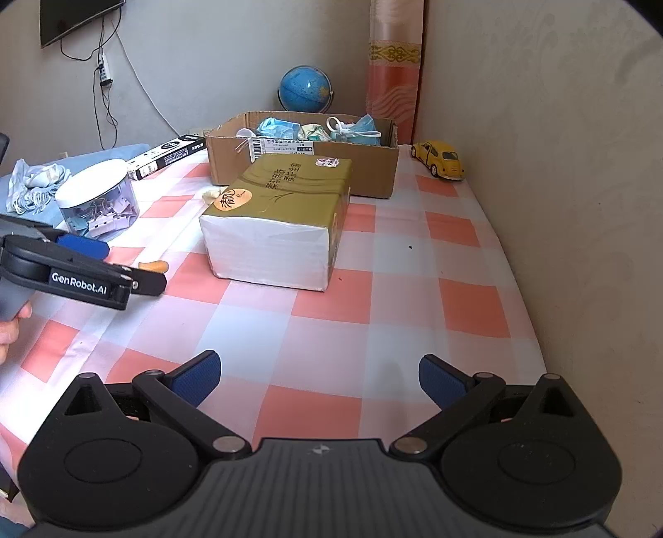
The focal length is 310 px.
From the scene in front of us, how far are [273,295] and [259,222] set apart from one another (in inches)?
2.30

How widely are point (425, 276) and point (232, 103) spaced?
1.340 metres

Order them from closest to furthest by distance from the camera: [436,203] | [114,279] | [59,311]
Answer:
1. [114,279]
2. [59,311]
3. [436,203]

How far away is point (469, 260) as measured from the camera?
0.267 m

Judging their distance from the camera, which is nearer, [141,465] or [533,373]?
[141,465]

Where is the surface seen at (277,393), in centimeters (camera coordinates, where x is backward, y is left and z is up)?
(-17.2, 2.7, -6.4)

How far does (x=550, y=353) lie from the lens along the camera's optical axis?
0.187 m

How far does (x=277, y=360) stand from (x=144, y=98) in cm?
162.8

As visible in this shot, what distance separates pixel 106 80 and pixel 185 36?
519mm

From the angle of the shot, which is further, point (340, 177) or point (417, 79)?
point (417, 79)

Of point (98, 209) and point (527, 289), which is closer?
point (527, 289)

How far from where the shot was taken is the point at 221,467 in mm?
48

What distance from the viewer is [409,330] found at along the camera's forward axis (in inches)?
8.15

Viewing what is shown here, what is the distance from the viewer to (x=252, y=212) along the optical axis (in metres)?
0.206

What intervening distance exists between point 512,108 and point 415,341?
288 millimetres

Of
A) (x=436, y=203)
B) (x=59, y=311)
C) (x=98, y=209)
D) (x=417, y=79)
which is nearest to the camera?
(x=59, y=311)

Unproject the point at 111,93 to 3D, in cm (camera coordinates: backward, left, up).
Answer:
(-110.3, 111.6, 101.3)

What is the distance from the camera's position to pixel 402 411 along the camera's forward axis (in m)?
0.162

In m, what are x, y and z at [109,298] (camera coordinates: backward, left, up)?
(-0.156, 0.130, -0.008)

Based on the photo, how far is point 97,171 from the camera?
280mm

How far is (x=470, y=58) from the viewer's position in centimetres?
35.9

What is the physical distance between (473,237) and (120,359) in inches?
13.32

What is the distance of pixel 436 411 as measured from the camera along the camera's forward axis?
0.160 meters
